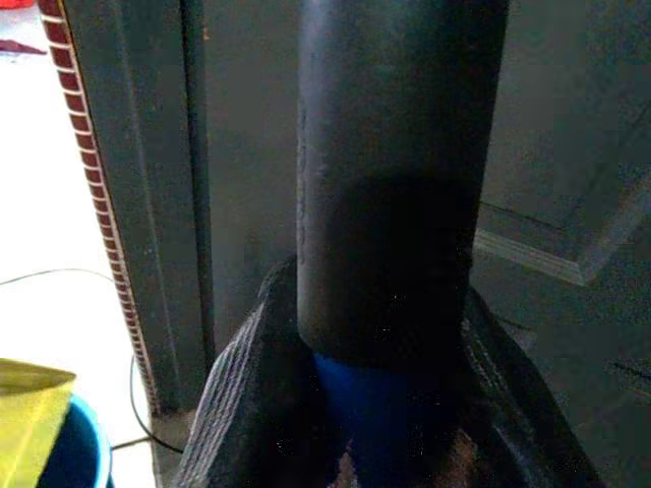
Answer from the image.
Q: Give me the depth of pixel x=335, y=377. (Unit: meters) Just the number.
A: 0.061
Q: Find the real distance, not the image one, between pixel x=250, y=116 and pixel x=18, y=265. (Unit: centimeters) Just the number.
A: 91.1
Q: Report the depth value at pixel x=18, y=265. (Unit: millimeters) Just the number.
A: 953
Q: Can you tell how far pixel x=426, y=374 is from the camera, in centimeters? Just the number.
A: 6.0
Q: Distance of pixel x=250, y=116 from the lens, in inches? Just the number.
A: 13.3
